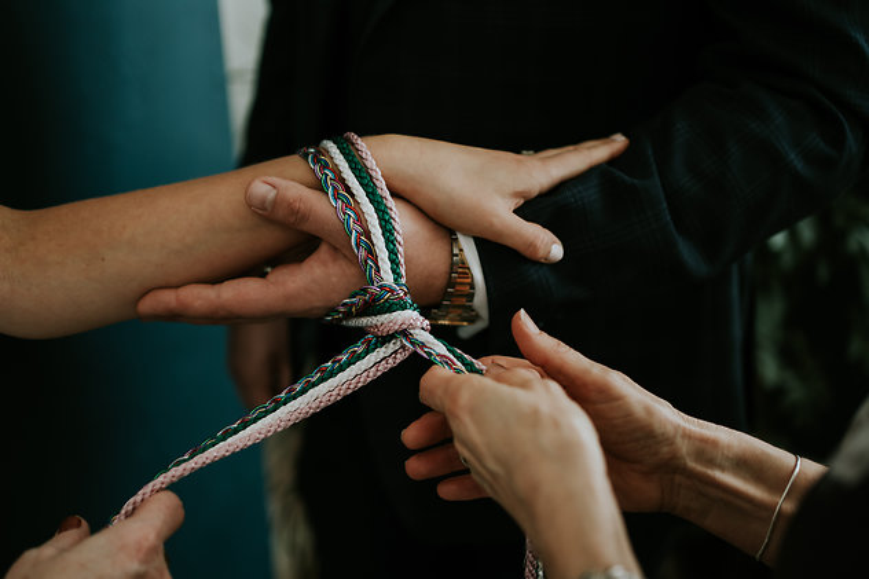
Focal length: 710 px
[INFO] the white shirt cuff camera range (centimeters): 46
[INFO] the pink braided cord at <272, 422> z-depth (centimeters): 41
[INFO] the wristwatch at <457, 292> depth estimate (centimeters): 47
[INFO] additional distance the spot at pixel <146, 359> beyond the knot in cord at <380, 310> (centimeters): 21
